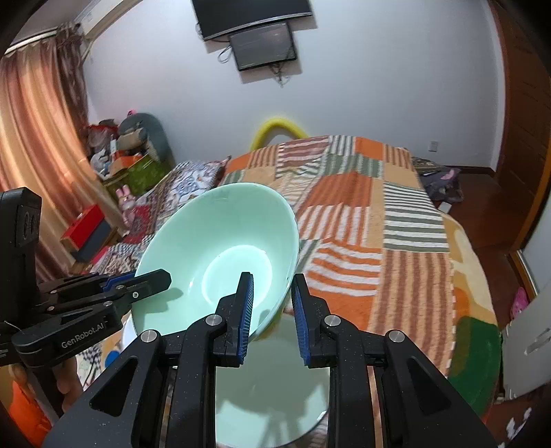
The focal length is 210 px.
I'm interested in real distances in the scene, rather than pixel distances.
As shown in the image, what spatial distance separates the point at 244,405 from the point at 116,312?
191 mm

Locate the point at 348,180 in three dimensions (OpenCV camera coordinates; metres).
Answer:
(0.206, -0.128, 0.521)

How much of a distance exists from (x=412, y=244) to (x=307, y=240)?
0.20 meters

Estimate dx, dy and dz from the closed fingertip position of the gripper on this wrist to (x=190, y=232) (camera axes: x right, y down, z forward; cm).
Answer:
(-7.3, -3.3, 5.5)

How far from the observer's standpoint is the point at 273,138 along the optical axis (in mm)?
1455

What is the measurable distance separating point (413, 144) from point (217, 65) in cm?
156.6

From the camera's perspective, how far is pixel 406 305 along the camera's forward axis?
234mm

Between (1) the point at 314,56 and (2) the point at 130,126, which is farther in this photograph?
(2) the point at 130,126

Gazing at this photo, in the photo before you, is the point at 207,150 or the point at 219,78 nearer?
the point at 219,78

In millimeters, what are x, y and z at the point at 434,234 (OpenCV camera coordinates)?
(302, 11, 303)

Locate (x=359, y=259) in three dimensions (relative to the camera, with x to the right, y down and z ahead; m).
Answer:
(0.148, 0.050, 0.327)

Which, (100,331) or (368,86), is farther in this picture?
(368,86)

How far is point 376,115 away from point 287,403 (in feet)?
5.29

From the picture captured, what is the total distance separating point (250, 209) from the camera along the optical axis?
0.17 metres

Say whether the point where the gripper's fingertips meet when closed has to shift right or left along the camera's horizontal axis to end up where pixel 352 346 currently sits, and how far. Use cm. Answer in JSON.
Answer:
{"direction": "right", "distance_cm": 2.7}

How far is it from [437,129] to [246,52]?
59.03 inches

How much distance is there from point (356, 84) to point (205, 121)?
3.689 ft

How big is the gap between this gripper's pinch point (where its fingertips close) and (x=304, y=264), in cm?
21.2

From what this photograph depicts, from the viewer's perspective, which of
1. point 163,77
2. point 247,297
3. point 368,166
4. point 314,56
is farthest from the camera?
point 163,77

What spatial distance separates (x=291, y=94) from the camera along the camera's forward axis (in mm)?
1229

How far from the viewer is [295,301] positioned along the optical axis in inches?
3.90

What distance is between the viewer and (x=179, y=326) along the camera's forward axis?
143 mm

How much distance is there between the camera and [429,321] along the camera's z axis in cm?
20.3

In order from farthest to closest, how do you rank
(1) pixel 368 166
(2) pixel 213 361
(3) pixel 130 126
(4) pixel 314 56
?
(3) pixel 130 126, (4) pixel 314 56, (1) pixel 368 166, (2) pixel 213 361

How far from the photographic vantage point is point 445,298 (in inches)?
8.47

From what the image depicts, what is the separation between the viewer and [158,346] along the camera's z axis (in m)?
0.06

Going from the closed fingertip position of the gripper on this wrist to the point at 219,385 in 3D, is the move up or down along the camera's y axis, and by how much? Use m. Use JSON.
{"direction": "down", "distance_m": 0.165}
